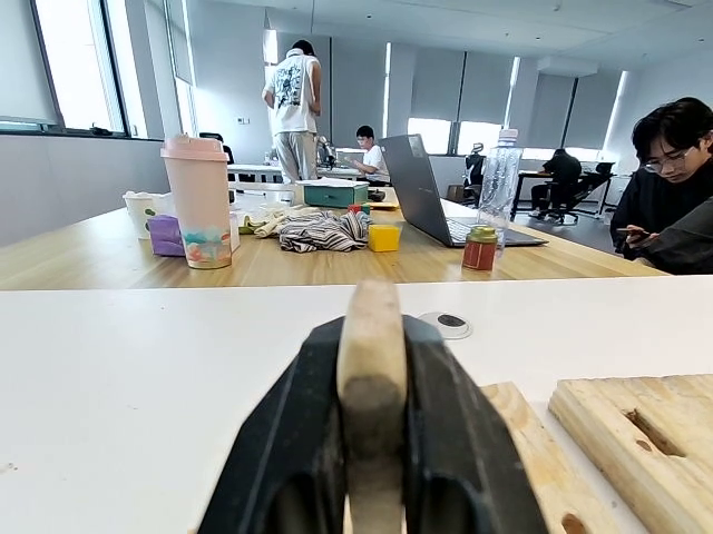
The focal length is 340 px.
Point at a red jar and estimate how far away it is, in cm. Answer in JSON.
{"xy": [480, 247], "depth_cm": 45.9}
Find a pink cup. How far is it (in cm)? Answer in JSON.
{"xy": [199, 199], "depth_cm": 39.1}
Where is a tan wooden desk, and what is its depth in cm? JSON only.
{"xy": [101, 256], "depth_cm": 44.5}
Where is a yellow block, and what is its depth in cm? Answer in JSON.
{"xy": [384, 238], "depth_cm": 53.4}
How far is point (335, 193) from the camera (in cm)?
79.4
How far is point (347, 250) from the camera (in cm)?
52.2
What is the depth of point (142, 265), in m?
0.425
